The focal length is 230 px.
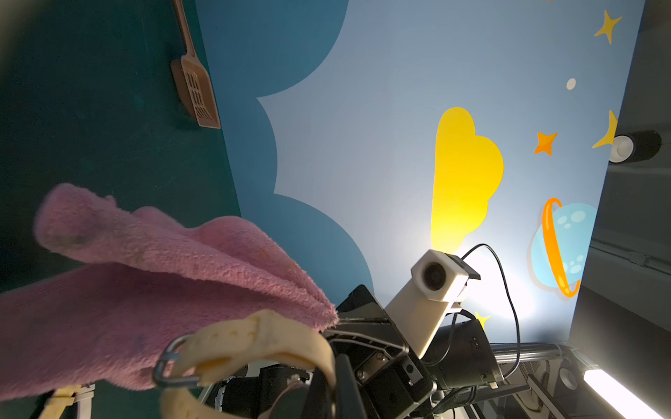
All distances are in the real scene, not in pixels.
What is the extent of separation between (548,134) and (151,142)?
2.604 ft

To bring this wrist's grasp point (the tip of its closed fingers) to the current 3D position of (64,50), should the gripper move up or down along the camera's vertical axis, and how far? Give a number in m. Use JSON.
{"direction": "up", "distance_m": 0.207}

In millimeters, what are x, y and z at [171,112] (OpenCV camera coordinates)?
(-243, -164, 356)

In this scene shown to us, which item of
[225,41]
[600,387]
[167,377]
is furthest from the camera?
[600,387]

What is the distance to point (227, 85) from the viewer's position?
20.62 inches

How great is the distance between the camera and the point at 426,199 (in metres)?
0.601

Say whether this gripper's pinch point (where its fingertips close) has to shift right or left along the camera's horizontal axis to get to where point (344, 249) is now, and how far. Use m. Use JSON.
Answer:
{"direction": "right", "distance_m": 0.036}

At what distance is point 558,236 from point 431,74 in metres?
0.529

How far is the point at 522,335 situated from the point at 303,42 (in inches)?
38.12

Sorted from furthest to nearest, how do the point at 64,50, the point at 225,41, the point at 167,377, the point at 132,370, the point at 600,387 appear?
the point at 600,387 > the point at 225,41 > the point at 64,50 > the point at 132,370 > the point at 167,377

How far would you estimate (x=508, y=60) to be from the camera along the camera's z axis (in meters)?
0.508

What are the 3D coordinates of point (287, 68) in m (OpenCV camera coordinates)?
(-0.097, -0.327, 0.516)

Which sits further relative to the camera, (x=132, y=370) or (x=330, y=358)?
(x=132, y=370)

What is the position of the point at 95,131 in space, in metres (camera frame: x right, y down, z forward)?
(-0.242, -0.093, 0.241)

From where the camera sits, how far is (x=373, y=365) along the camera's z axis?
0.625 ft

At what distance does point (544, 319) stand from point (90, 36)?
1.101 meters

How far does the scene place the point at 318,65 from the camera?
51.3cm

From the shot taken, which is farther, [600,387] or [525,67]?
[600,387]

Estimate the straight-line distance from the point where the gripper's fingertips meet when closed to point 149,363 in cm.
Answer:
10.6

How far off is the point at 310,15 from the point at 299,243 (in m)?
0.481

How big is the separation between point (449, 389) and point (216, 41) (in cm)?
69.3

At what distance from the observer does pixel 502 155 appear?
566 mm

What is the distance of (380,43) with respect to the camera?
1.641ft

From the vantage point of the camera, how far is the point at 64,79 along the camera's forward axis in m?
0.218

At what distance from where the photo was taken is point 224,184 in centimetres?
50.8

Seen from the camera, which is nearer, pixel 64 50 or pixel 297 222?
pixel 64 50

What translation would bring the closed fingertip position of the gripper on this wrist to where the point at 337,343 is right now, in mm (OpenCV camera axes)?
(5, 32, 83)
